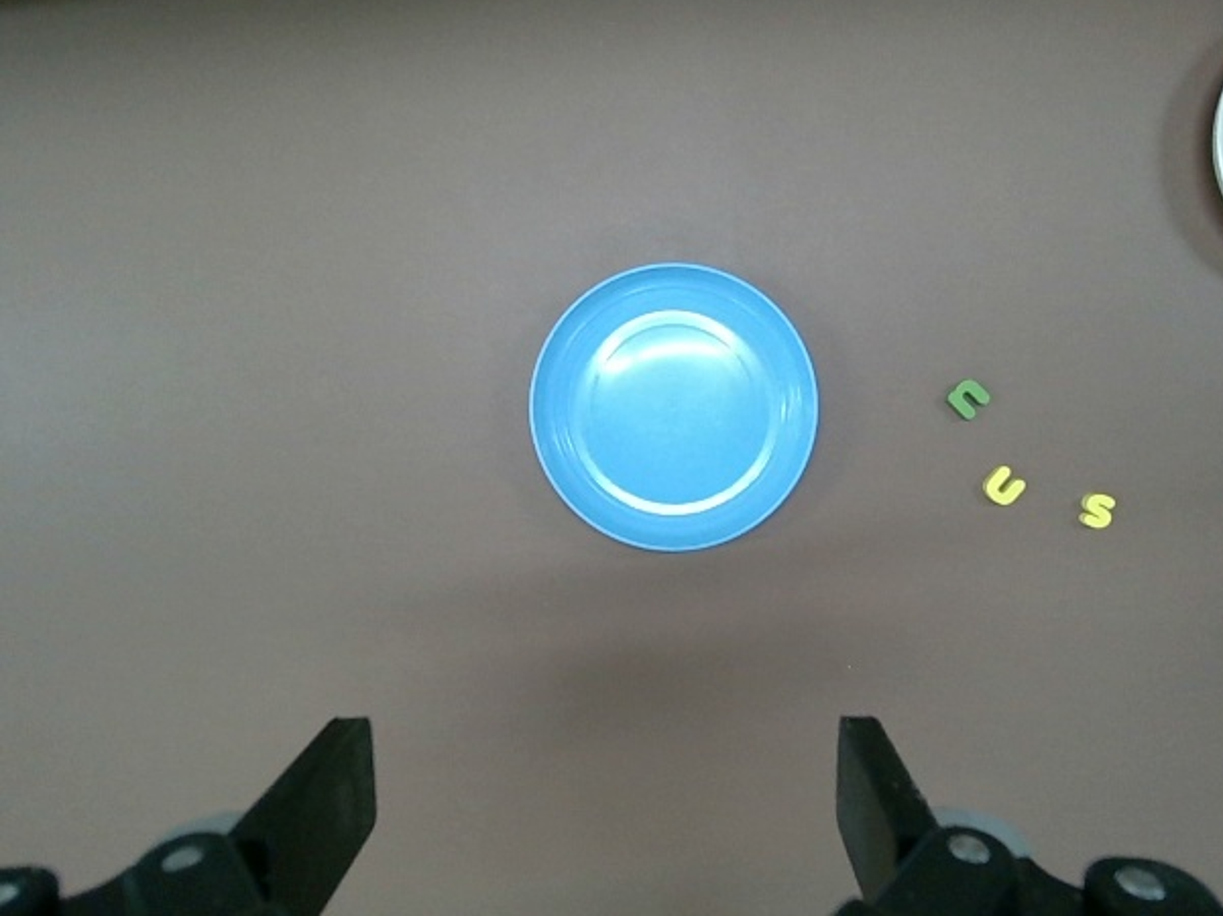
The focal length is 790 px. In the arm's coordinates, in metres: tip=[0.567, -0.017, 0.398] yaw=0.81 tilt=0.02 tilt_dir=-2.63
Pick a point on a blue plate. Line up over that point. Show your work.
Blue plate: pixel (676, 391)
Going straight down, the gripper lands at: (656, 478)
Offset right in the image ≈ 0.016 m
Offset up in the image ≈ 0.060 m
Image right, in the arm's axes = (cos(yaw), sin(yaw)) = (cos(0.81), sin(0.81)) = (0.689, 0.724)
Image up, in the arm's axes = (-sin(yaw), cos(yaw)) = (-0.724, 0.689)
Move = offset right · image right + offset up · image up = 0.016 · (0.689, 0.724) + 0.060 · (-0.724, 0.689) = (-0.032, 0.053) m
New position = tip + move = (0.567, -0.017) + (-0.032, 0.053) = (0.535, 0.036) m
Distance to move = √((-0.032)² + 0.053²) = 0.062 m
Lined up before moving (within 0.02 m)? 0.062 ≥ 0.02, so no
